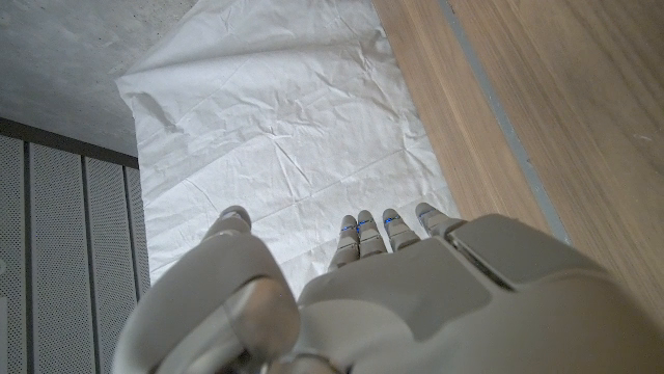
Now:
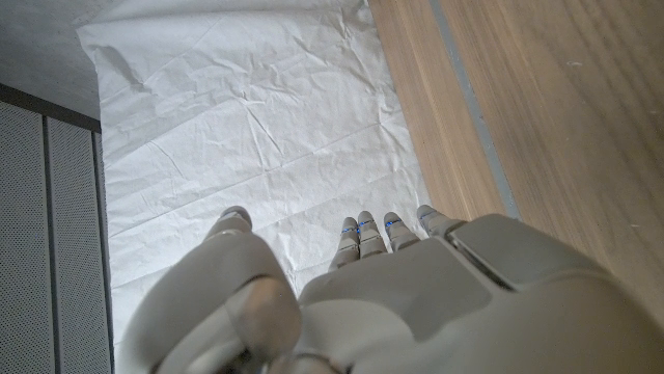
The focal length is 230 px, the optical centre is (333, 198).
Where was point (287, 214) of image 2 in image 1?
[319, 242]
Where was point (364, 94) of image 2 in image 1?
[388, 121]
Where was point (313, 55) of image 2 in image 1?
[336, 88]
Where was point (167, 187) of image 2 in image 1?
[203, 221]
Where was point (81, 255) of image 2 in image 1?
[117, 284]
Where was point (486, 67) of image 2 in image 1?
[533, 118]
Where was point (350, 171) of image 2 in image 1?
[379, 198]
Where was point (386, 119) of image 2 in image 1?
[411, 145]
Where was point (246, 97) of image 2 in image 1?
[273, 132]
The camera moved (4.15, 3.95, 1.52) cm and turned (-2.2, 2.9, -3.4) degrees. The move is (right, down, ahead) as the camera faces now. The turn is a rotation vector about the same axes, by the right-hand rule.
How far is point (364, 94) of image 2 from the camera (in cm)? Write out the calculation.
In image 1: (388, 121)
Lens distortion: small, but non-square pixels can throw off triangulation
Estimated depth ≈ 53.4 cm
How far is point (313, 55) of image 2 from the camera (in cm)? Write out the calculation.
In image 1: (336, 88)
Lens distortion: small, but non-square pixels can throw off triangulation
Estimated depth ≈ 55.5 cm
